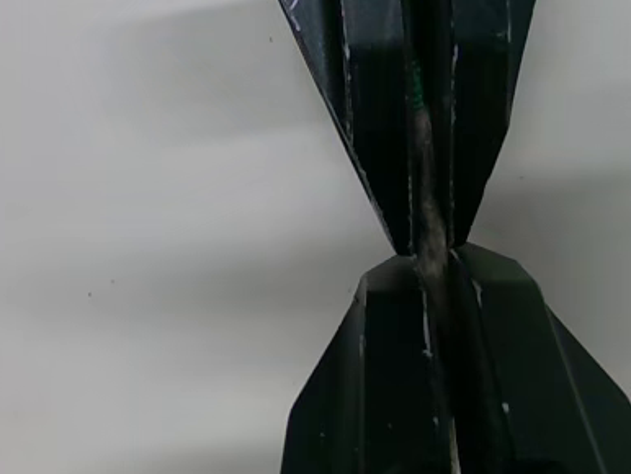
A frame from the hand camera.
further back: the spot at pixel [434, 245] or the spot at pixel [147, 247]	spot at pixel [147, 247]
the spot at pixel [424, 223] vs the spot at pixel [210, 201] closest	spot at pixel [424, 223]
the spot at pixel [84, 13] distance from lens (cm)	12.9
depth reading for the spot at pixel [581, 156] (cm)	11.7
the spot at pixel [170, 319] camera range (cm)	12.3
